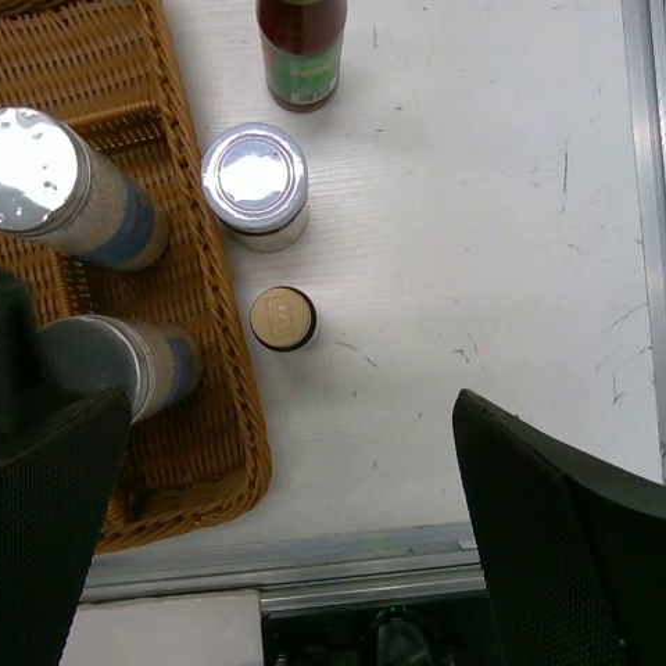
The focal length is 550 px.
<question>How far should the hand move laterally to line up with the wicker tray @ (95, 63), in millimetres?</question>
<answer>Roughly 154 mm left.</answer>
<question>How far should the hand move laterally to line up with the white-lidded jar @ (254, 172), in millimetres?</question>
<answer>Roughly 28 mm left.</answer>
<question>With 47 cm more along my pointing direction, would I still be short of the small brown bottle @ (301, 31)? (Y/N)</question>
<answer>N</answer>
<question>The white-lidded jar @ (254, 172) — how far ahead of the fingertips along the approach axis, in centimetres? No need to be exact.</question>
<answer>Close to 19 cm.</answer>
